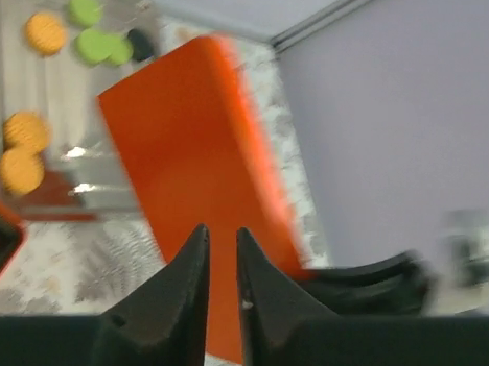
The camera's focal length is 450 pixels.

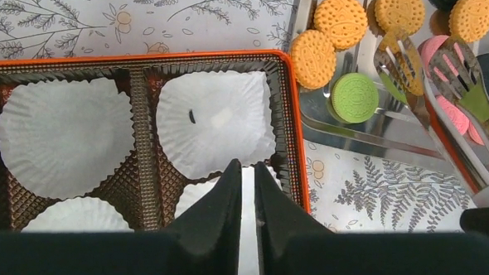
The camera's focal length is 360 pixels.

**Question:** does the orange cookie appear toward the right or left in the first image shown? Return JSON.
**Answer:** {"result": "left"}

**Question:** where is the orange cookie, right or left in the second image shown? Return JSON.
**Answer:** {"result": "right"}

